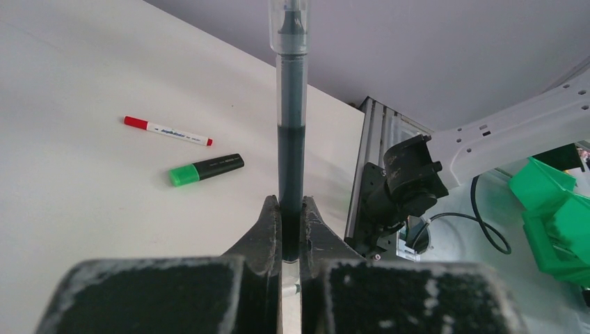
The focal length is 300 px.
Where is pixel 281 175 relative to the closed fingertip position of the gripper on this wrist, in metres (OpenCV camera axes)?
(-0.004, -0.015, -0.039)

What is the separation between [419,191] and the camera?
0.385 meters

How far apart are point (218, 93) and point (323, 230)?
0.476 metres

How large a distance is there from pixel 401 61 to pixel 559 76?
29.8 centimetres

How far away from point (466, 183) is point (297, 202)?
644mm

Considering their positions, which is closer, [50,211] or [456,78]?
[50,211]

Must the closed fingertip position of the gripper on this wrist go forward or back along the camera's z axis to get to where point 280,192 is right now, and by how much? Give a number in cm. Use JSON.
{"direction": "back", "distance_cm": 3.4}

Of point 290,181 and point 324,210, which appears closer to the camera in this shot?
point 290,181

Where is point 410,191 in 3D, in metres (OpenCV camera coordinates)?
(0.149, 0.030, 0.390)

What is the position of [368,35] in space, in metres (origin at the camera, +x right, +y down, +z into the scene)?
(0.147, -0.270, 0.608)

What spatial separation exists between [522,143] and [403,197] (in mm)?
145

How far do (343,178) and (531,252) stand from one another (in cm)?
41.9

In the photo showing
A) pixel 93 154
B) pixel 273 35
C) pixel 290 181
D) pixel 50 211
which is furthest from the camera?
pixel 93 154

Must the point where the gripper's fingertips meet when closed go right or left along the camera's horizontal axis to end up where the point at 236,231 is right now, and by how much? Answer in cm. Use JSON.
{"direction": "left", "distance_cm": 7.7}

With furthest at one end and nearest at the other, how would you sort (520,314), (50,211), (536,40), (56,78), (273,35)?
(536,40)
(520,314)
(56,78)
(50,211)
(273,35)

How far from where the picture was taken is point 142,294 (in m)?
0.032

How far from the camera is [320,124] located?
58.4cm

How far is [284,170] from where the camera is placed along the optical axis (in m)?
0.108

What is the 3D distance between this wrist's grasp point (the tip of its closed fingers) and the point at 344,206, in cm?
34.7

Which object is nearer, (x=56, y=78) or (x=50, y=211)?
(x=50, y=211)

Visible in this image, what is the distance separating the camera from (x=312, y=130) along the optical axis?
563mm

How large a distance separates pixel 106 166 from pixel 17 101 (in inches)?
5.68

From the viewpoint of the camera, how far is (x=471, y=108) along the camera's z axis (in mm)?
663

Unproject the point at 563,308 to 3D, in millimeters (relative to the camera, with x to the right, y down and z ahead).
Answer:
(478, 251, 531)

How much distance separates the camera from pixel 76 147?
37.5 cm

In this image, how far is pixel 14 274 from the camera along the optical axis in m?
0.283

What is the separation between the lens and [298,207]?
118 millimetres
